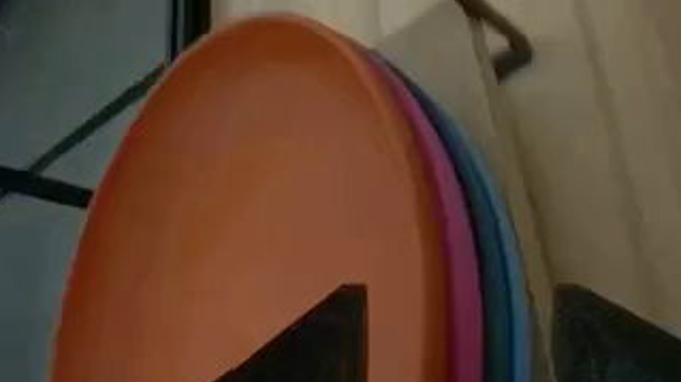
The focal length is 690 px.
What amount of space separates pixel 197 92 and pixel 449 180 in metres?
0.120

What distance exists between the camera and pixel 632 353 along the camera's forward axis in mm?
77

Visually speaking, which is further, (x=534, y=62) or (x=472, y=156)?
(x=534, y=62)

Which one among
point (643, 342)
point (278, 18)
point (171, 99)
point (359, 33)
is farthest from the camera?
point (359, 33)

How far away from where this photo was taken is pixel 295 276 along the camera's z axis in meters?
0.220

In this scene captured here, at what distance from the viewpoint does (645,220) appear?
0.698 ft

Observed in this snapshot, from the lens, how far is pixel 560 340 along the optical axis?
0.321ft

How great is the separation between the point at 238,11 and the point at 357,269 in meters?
0.269

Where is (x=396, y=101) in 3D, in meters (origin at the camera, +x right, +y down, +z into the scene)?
(0.013, -0.021, 0.160)

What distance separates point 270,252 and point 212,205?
0.035 metres

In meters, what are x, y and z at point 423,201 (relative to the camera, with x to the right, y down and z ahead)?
(0.018, 0.002, 0.144)

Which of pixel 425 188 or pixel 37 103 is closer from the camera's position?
pixel 425 188

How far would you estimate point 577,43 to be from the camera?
0.247 metres

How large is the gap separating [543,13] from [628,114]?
0.192 ft

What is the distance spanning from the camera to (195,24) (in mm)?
441

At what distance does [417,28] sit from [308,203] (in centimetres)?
7.6

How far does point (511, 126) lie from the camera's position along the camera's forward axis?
25.9cm

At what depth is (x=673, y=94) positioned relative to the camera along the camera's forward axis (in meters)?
0.216

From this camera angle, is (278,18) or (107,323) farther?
(107,323)

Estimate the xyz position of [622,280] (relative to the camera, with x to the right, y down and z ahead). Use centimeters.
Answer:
(9.0, 2.9, 21.3)

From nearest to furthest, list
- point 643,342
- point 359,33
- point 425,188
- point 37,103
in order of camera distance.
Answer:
point 643,342 < point 425,188 < point 359,33 < point 37,103

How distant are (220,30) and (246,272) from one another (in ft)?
0.263

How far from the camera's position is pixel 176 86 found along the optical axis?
0.801 ft
